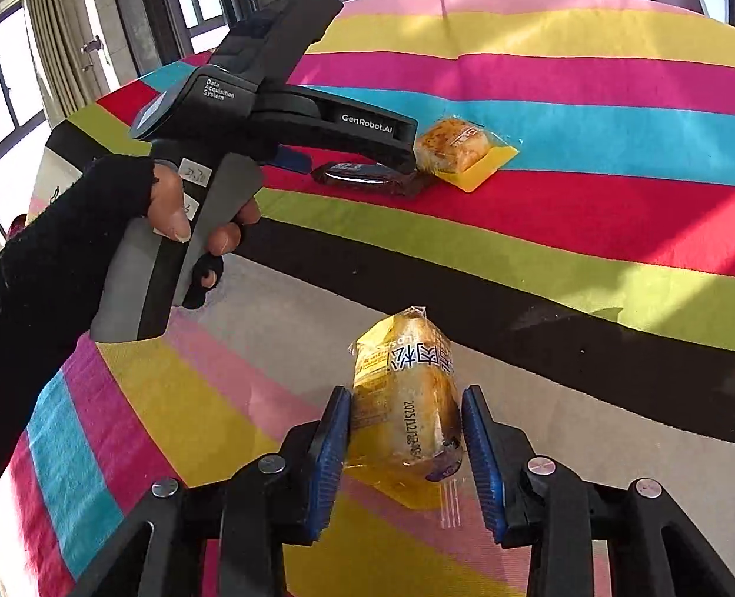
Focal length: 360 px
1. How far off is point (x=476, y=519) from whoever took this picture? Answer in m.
Approximately 0.105 metres.
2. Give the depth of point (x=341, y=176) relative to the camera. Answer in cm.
Maybe 28.7 centimetres.
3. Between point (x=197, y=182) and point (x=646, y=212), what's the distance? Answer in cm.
It comes to 24.2 centimetres.
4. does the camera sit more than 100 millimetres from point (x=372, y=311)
Yes
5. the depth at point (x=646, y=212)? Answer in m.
Roughly 0.162 metres from the viewpoint.
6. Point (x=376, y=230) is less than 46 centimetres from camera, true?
Yes
